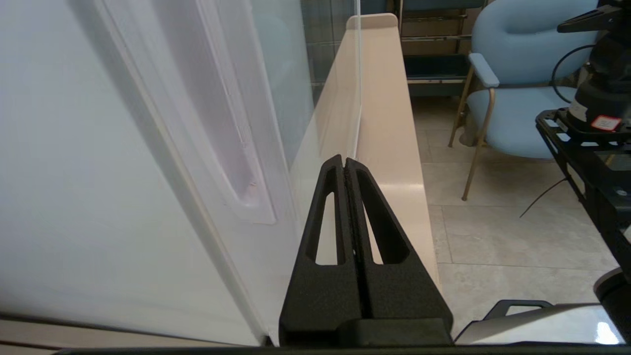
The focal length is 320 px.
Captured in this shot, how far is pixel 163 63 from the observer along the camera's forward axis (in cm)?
9.7

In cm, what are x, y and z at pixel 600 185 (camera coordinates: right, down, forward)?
(44.6, 0.8, 49.8)

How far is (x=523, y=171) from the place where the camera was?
170.3cm

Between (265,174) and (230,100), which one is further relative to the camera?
(265,174)

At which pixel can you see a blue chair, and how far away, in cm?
(518, 73), 157.5 cm

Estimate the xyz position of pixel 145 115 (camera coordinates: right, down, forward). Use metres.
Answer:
(-0.060, -0.023, 0.111)

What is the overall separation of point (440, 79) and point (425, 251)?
6.424 feet

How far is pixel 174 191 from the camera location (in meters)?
0.135

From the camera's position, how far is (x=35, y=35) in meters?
0.096

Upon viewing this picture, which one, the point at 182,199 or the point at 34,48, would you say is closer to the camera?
the point at 34,48

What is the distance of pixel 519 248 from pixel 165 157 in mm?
1572

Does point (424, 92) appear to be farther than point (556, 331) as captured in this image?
Yes

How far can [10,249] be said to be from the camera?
0.191m

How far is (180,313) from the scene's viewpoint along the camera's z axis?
0.219m

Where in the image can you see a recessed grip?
[236, 148]

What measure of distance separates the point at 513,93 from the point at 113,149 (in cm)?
181.9

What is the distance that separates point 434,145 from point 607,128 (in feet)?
4.583

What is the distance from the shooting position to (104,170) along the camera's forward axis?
0.132 m

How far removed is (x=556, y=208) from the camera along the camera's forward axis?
1508 millimetres
